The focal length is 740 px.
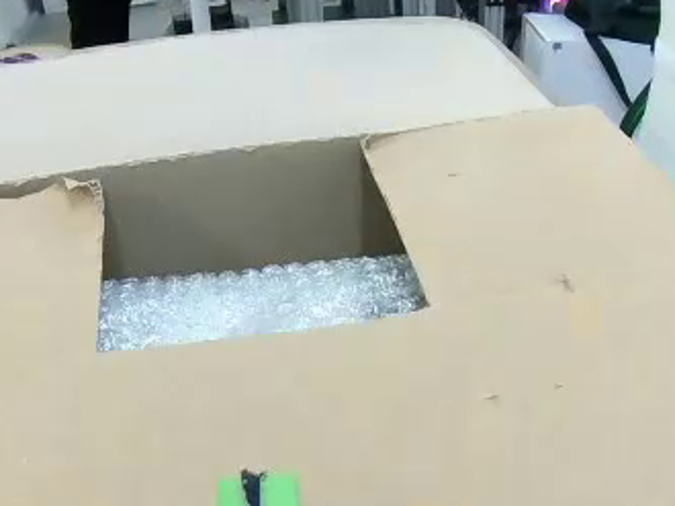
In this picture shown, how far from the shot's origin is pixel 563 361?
8.21 inches

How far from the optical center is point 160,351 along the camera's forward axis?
210mm

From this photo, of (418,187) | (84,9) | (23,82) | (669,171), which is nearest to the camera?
(418,187)

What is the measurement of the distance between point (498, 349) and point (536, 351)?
12 mm

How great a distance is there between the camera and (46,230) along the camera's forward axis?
0.888ft

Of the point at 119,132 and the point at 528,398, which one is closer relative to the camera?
the point at 528,398

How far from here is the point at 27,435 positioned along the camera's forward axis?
7.18 inches

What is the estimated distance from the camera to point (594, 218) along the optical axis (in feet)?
0.884

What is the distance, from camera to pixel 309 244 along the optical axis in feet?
1.187

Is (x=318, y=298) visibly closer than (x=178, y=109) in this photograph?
Yes

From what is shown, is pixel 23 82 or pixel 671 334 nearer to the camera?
pixel 671 334

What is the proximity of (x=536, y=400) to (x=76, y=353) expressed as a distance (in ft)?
0.451

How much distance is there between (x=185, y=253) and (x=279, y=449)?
7.14 inches

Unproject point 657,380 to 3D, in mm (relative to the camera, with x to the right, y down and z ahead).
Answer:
(95, 35, 202)

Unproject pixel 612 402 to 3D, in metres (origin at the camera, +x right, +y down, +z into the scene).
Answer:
(0.078, 0.040, 0.196)

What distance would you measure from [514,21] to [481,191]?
205.8 centimetres

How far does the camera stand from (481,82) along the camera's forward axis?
374mm

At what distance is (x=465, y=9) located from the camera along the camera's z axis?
2.197m

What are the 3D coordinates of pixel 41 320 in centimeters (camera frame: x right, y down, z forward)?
(-9.7, 2.2, 22.9)

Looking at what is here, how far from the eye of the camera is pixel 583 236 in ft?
0.851

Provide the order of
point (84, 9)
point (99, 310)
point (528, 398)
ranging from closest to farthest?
point (528, 398)
point (99, 310)
point (84, 9)

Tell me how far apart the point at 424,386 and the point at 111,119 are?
22.2cm

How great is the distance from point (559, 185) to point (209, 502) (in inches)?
7.51
